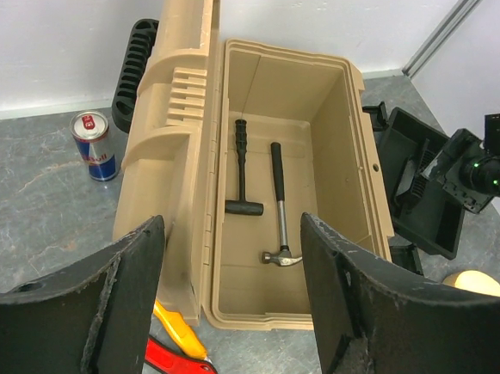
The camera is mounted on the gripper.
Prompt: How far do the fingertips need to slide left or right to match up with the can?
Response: Left 20.7cm.

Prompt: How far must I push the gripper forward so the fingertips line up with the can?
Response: 29.5cm.

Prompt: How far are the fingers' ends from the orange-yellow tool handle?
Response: 39.4cm.

